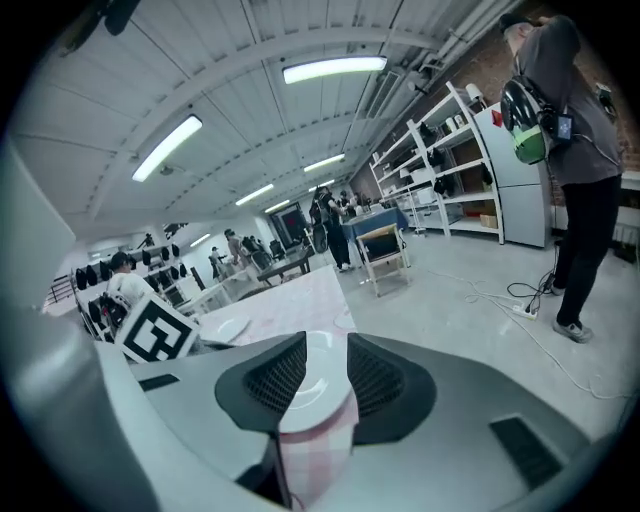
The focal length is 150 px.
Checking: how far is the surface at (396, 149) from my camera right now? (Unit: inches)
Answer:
Looks like 107 inches.
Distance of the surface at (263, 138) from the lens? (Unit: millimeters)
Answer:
2453 millimeters.
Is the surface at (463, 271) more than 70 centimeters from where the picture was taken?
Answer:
yes
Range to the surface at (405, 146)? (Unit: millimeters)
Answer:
Around 2615 millimeters.
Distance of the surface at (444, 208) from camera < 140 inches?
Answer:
yes
